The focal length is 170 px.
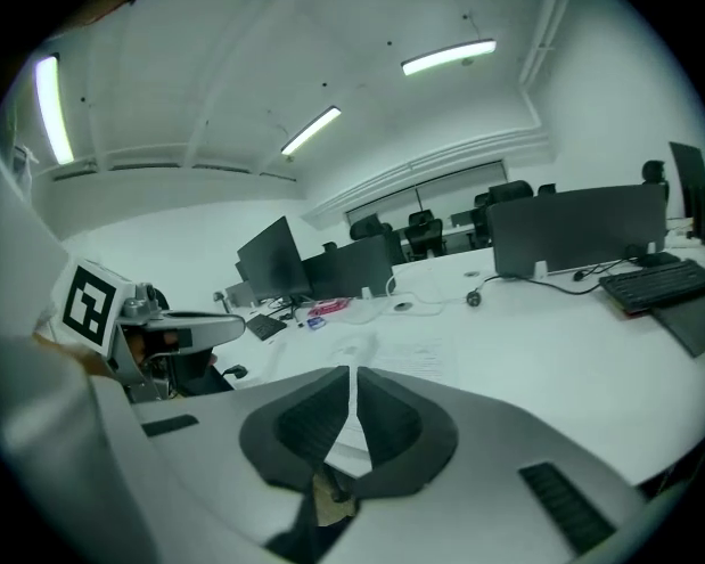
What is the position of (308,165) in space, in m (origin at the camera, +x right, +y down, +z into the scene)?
(-1.076, -2.809, 3.610)

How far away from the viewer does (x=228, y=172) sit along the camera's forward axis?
2.686 m

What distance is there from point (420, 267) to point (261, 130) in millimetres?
3509

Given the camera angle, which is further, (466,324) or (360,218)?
(360,218)

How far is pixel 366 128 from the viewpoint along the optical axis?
8.683ft

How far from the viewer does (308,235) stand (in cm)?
406.1

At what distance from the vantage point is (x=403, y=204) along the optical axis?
345.3 centimetres

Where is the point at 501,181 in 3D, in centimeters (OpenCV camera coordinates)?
(281.8, -188.3, 234.1)

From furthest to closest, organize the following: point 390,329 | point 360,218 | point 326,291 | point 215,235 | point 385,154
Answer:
1. point 360,218
2. point 385,154
3. point 215,235
4. point 326,291
5. point 390,329

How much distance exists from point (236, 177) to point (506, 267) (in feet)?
14.154

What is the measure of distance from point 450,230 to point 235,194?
4.133 m

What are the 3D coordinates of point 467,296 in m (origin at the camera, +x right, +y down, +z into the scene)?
(0.317, 0.042, 0.421)

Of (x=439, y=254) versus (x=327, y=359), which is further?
(x=439, y=254)

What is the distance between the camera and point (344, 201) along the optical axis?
3573mm

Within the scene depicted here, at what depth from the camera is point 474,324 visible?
0.351 meters

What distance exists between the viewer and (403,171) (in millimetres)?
2754

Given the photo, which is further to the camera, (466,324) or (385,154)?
(385,154)

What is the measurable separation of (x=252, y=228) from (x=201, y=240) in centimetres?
100.7

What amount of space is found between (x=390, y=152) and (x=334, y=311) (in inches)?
129.50

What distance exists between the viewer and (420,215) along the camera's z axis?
6.775ft

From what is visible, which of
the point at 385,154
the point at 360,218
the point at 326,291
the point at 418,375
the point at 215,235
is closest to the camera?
the point at 418,375

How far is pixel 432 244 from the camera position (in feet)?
7.255

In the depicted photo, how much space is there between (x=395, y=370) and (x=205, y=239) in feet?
10.679
